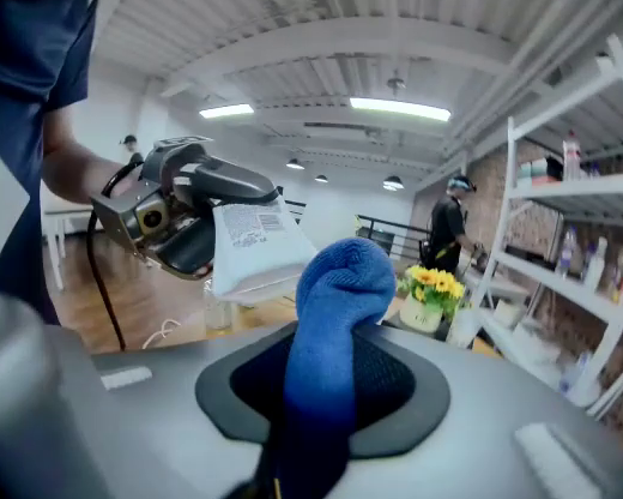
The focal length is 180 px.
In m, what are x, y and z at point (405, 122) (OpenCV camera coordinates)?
(1.587, -2.153, 2.424)

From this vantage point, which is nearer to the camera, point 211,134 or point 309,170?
point 211,134

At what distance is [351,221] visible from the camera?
1.658 ft

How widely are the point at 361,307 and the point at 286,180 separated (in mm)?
5418

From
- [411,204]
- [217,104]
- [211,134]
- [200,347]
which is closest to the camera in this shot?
[200,347]

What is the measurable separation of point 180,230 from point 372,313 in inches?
7.52

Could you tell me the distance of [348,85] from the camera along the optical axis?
6.818 ft

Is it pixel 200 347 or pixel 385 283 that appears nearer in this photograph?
pixel 200 347

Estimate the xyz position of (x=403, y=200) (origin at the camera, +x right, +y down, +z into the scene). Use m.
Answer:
(2.495, -1.307, 4.456)

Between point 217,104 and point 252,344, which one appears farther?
point 217,104

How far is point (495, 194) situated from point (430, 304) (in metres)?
2.446

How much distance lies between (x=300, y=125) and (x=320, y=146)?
87.7 cm

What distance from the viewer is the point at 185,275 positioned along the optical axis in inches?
6.28

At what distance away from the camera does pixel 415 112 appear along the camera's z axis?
1.549 meters

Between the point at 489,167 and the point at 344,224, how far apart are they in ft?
9.398

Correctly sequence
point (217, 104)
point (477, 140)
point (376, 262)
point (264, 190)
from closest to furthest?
point (376, 262) < point (264, 190) < point (477, 140) < point (217, 104)

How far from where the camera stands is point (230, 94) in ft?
8.817

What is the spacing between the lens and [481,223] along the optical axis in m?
1.865

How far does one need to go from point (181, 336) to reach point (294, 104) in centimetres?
400.8

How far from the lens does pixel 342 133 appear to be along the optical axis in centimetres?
340.7

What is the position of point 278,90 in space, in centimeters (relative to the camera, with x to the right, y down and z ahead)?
(-64.1, -277.4, 251.4)

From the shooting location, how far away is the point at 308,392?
0.247 feet

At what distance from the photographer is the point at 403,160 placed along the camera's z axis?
3796 millimetres
